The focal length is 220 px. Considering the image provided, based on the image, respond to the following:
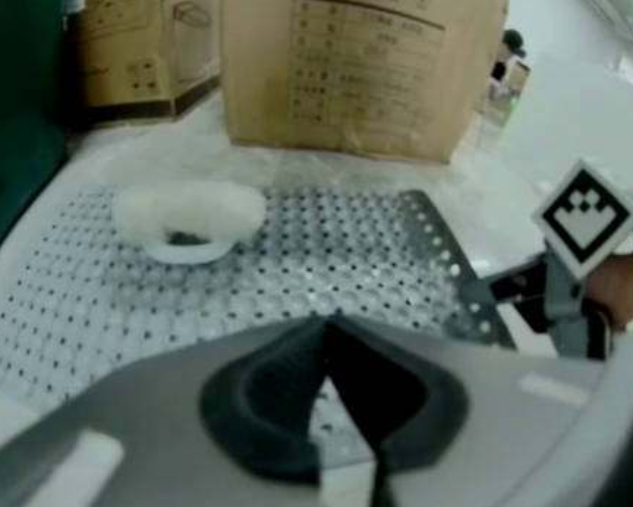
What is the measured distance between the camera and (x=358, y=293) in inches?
10.11

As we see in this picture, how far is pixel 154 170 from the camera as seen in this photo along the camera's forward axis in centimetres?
35.7

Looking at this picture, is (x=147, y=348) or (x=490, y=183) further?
(x=490, y=183)

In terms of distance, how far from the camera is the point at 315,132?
421 millimetres

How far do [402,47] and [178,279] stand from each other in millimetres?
505

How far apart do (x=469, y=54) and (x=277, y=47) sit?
0.375 metres

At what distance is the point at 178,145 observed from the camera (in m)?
0.421

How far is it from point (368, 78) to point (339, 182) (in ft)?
0.692

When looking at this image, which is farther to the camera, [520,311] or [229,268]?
[229,268]

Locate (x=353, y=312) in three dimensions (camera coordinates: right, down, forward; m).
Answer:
(0.040, 0.065, 0.242)

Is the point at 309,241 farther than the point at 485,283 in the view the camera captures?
Yes

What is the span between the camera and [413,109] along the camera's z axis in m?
0.371

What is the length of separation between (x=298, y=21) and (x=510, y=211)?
0.599m

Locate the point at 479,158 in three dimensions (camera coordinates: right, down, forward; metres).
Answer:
(0.544, -0.292, 0.581)

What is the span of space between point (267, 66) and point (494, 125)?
1.513m

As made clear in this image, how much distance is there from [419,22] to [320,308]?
0.482 m

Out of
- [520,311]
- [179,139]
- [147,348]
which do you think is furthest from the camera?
[179,139]

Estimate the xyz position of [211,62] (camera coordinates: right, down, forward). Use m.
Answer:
(-0.406, -0.692, 0.589)

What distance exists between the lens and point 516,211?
1.367 ft

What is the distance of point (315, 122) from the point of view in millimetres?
401

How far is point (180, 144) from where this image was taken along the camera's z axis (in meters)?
0.424

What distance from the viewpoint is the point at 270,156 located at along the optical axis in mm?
426

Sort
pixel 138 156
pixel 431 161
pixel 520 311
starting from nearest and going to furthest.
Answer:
pixel 520 311
pixel 138 156
pixel 431 161
